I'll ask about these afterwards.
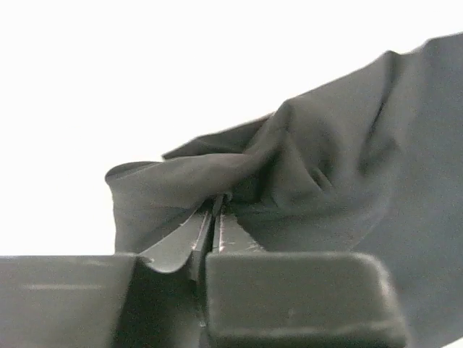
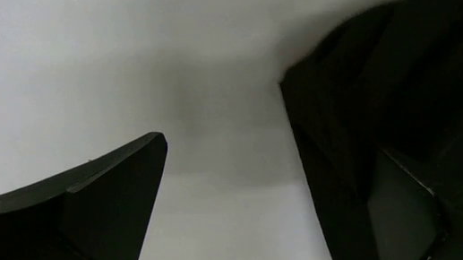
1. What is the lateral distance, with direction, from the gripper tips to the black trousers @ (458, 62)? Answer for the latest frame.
Right 10.7 cm
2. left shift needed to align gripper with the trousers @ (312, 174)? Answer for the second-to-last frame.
No
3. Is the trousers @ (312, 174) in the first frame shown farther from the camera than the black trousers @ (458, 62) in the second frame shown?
No
